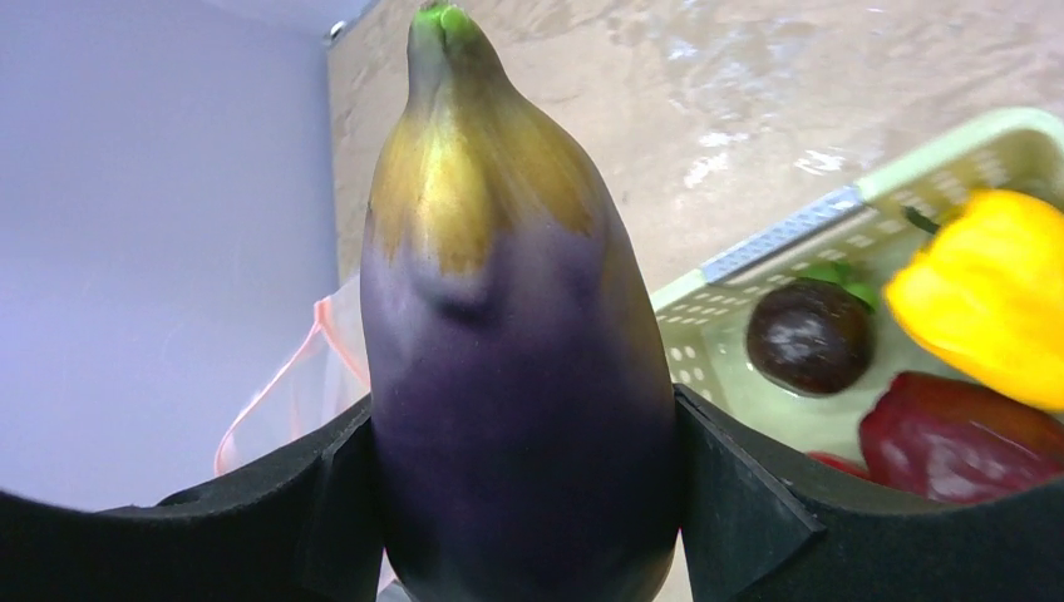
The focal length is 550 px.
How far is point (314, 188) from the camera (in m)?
0.76
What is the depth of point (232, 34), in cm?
70.9
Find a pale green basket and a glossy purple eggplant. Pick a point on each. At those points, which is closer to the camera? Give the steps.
Pale green basket: at (1003, 151), depth ≈ 20.8 cm
Glossy purple eggplant: at (530, 460), depth ≈ 9.0 cm
Comparison: 9.0 < 20.8
Answer: glossy purple eggplant
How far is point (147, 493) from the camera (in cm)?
59.0
